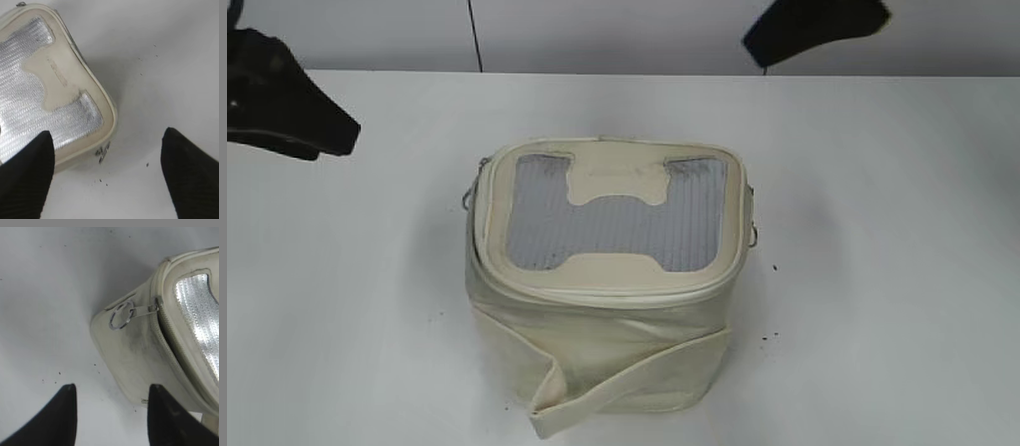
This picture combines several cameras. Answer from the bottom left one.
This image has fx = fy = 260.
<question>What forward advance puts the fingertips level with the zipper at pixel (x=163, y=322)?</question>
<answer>Roughly 9.3 cm.</answer>
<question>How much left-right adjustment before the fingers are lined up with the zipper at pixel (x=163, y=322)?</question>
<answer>Right by 4.1 cm.</answer>
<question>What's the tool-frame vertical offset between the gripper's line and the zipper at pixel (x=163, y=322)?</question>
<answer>Up by 0.6 cm.</answer>
